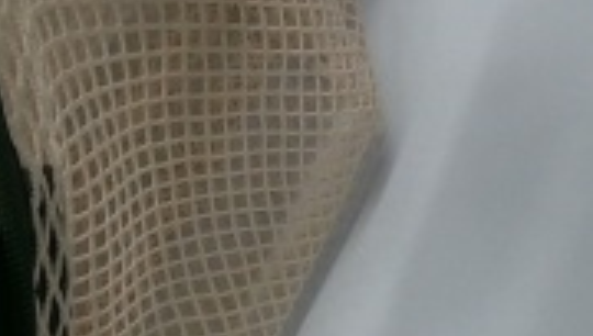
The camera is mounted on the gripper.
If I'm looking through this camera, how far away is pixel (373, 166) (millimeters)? 234 mm.
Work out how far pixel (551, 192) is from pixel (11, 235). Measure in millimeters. 182 mm.
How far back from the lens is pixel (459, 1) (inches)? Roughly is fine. 10 in.
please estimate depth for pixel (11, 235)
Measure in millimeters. 78 mm.
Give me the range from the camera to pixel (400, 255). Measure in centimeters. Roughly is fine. 22 cm.
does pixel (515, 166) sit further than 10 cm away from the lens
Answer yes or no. Yes.
